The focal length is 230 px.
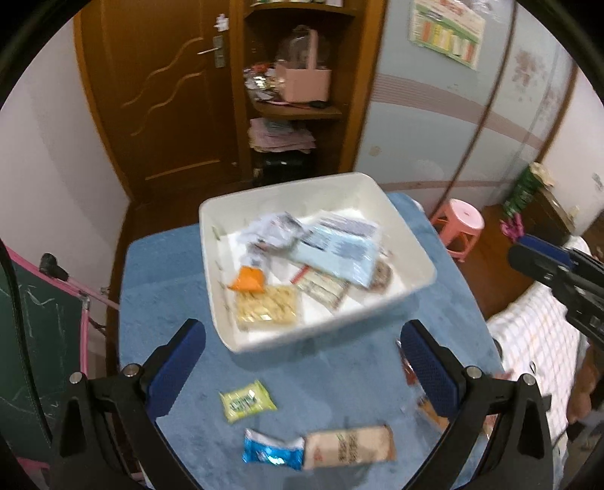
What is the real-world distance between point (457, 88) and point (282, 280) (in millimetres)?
1037

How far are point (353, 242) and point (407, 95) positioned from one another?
702 millimetres

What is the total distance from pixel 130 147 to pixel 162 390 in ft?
5.021

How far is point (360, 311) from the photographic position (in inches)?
10.48

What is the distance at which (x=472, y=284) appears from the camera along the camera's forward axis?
3.807 ft

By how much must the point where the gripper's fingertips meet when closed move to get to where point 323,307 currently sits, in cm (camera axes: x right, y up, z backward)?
(3.5, -4.5, -22.1)

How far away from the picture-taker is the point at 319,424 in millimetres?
253

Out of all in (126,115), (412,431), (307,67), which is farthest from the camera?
(126,115)

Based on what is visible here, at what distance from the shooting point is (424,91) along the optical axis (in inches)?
24.49

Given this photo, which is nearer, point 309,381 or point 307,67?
point 309,381

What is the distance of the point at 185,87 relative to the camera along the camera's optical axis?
34.30 inches

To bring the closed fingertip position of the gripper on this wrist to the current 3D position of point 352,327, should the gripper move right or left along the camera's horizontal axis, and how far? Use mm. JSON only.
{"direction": "right", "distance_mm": 78}

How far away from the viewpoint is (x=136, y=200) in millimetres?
1315

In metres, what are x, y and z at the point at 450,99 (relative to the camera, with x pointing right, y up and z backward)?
(0.633, 0.659, -0.659)

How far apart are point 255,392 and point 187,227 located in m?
0.334

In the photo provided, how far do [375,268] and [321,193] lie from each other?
17.0cm

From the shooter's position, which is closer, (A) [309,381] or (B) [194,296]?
(A) [309,381]

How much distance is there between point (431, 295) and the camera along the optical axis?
0.370m

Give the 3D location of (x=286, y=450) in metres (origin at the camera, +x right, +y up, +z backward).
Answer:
(-0.018, -0.246, -0.216)

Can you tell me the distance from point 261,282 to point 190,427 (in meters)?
0.245

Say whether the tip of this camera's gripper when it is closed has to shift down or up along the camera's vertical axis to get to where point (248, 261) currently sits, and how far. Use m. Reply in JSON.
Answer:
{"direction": "up", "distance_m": 0.026}

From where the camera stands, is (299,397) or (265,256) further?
(265,256)

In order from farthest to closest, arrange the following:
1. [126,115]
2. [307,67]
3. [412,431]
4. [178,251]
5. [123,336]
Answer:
[126,115]
[307,67]
[178,251]
[123,336]
[412,431]

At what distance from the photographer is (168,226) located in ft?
4.104

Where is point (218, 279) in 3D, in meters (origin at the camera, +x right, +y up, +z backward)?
(-0.124, -0.036, -0.336)

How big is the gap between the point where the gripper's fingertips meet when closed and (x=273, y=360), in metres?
0.210

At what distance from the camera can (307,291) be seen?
35.9 cm
